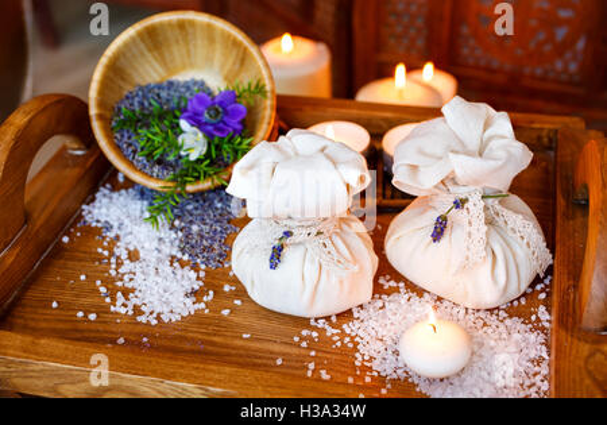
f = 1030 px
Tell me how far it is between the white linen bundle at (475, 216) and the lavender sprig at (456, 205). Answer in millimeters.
approx 12 millimeters
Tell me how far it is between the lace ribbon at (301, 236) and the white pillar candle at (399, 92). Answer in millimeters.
approx 218 millimeters
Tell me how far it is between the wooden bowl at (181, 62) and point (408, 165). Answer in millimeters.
approx 217 millimeters
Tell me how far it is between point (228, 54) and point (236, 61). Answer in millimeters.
approx 8 millimeters
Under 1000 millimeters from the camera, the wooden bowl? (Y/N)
Y
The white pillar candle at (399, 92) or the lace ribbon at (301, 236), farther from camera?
The white pillar candle, it's more distant.
